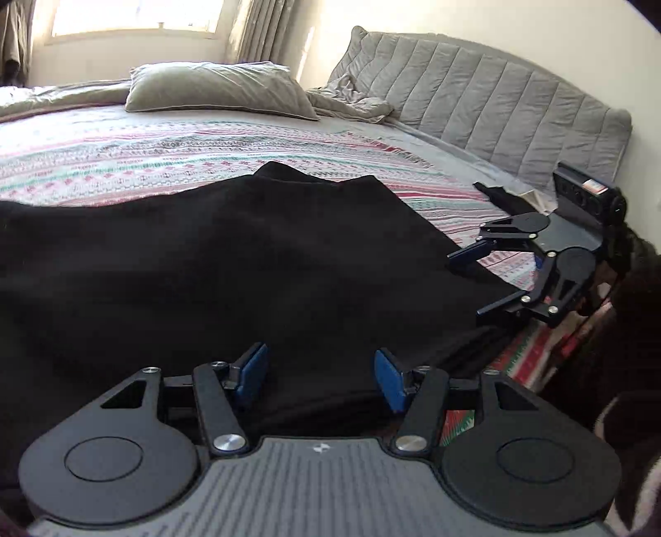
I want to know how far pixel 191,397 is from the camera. 8.8 centimeters.
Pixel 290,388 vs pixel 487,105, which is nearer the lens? Pixel 290,388.
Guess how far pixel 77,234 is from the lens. 15.3 centimeters.
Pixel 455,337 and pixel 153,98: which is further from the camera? Pixel 153,98.
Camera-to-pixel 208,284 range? 17.0 centimeters.
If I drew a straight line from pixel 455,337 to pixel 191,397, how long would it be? 17.9 centimeters.
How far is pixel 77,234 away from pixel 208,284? 10.1 centimeters.
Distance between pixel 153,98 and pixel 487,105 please 133.8 centimeters.
